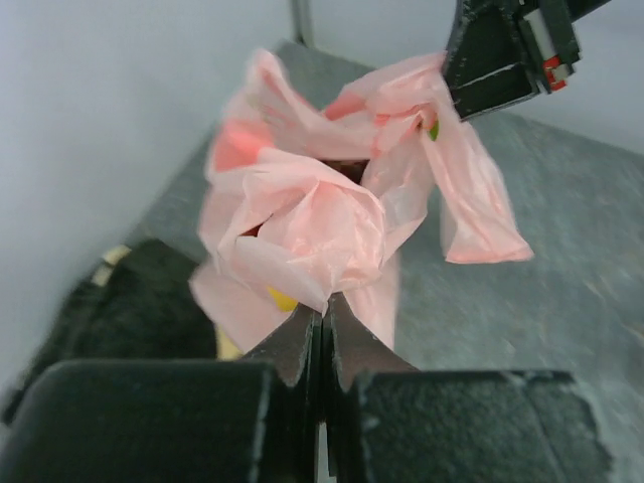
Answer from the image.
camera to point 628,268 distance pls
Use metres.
0.506 m.
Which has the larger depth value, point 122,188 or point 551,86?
Point 122,188.
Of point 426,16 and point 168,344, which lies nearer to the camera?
Point 168,344.
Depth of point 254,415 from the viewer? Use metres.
0.032 m.
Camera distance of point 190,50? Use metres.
0.526 m.
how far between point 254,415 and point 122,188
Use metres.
0.557 m.
